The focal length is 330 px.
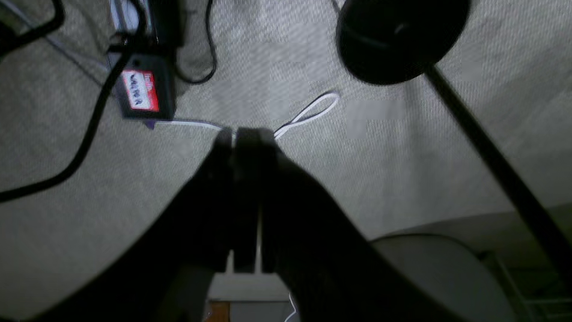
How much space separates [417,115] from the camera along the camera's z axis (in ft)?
2.57

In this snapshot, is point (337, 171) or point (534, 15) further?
point (337, 171)

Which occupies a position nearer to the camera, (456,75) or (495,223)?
(456,75)

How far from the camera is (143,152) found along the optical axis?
2.546 ft

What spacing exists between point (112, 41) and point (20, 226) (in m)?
0.78

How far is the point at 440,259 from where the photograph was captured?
1.09 m

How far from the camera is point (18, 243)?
0.98 metres

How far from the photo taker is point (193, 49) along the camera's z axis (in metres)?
0.61

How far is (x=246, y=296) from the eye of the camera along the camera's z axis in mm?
1460

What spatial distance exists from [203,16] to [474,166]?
77.9 centimetres

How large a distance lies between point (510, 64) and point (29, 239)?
137.3 cm

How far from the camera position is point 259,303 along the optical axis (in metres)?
1.53

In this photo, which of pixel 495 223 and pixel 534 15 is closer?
pixel 534 15

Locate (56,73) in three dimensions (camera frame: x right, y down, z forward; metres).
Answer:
(-0.452, -0.173, 0.613)

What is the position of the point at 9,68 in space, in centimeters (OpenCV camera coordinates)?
(-53.6, -18.1, 59.4)

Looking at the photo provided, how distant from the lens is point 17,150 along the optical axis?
729mm

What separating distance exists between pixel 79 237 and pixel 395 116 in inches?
39.30

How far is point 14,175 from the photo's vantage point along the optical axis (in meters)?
0.79

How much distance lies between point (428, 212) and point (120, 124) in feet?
3.02

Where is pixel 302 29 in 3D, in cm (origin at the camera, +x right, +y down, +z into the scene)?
(2.6, -23.4, 61.0)

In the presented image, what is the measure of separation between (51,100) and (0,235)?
2.083 feet
